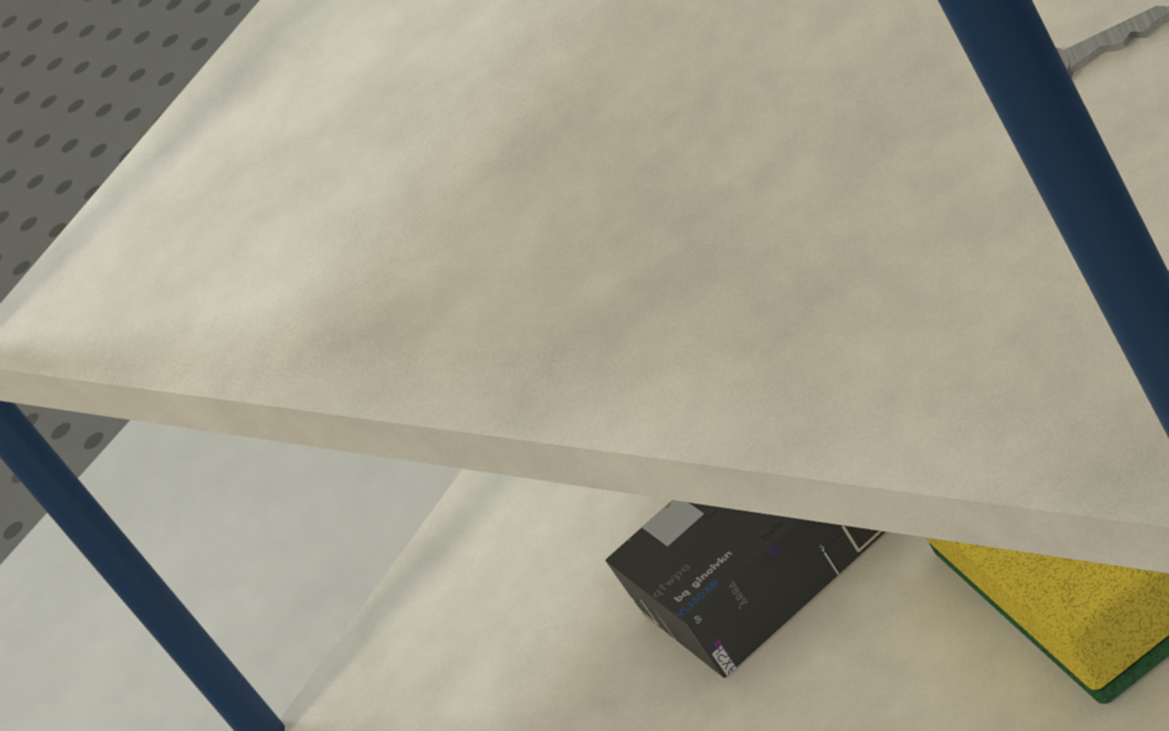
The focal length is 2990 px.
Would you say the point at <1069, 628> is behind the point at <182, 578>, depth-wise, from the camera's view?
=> no
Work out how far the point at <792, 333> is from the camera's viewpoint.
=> 76.7 centimeters or so.
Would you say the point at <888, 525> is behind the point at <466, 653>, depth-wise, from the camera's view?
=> no
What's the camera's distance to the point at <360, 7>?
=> Roughly 101.5 centimeters from the viewpoint.
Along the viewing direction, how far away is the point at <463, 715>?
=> Its depth is about 104.0 centimeters.
